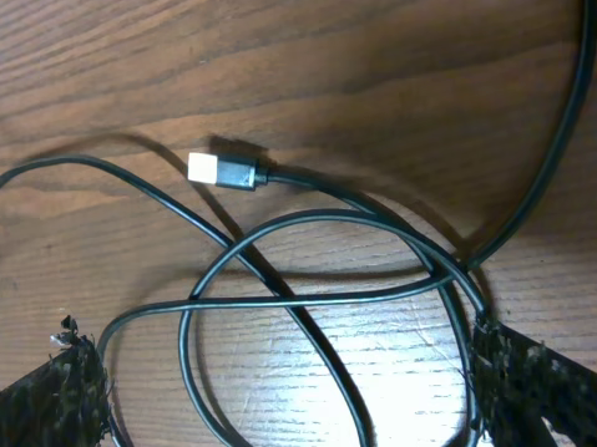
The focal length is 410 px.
Query: Is the point at (28, 309) more distant from the camera than 100 millimeters?
Options: No | Yes
Result: Yes
Query: Give me the direct distance from the point at (464, 42) to the point at (227, 75).
Options: 33 millimeters | 47 millimeters | 68 millimeters | 96 millimeters
Result: 96 millimeters
Query: What is the depth value of the point at (30, 194)?
Options: 448 millimeters | 53 millimeters | 220 millimeters | 108 millimeters
Result: 220 millimeters
Query: Check whether the distance from the camera to the point at (227, 75) is below 400 millimeters.
Options: No | Yes
Result: Yes
Query: Work out how far the point at (396, 178) is from the camera's viewpoint.
Options: 308 millimeters | 82 millimeters | 159 millimeters | 597 millimeters
Result: 159 millimeters
Query: distance camera the point at (464, 42)
Options: 149 millimeters | 79 millimeters | 279 millimeters
Result: 149 millimeters
Query: The point at (546, 240) and the point at (279, 94): which of them is farther from the lens?
Options: the point at (546, 240) | the point at (279, 94)
Result: the point at (279, 94)
Query: how far away is the point at (279, 94) from the point at (30, 194)
Options: 157 millimeters | 260 millimeters
Result: 157 millimeters
